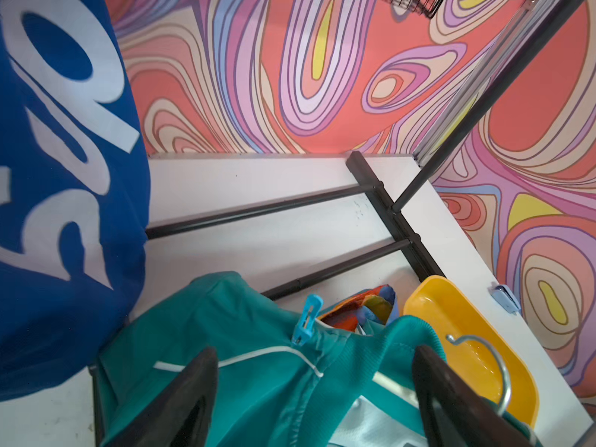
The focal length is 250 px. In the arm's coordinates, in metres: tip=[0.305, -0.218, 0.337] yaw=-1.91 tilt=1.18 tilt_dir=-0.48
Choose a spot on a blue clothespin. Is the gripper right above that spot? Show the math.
Blue clothespin: at (314, 303)
Spot straight below the gripper: (268, 394)
Offset right in the image ≈ 0.021 m
Offset up in the image ≈ 0.049 m
Image right, in the arm's axes = (cos(yaw), sin(yaw)) = (cos(-1.91), sin(-1.91)) = (-0.333, -0.943)
Image up, in the arm's axes = (-sin(yaw), cos(yaw)) = (0.943, -0.333)
Move = offset right × image right + offset up × image up = 0.021 × (-0.333, -0.943) + 0.049 × (0.943, -0.333) = (0.039, -0.036) m
Target = tip + move = (0.305, -0.218) + (0.039, -0.036) = (0.344, -0.254) m
Length of the move = √(0.039² + (-0.036)²) = 0.053 m
Lined up (within 0.02 m)? 0.053 ≥ 0.02, so no
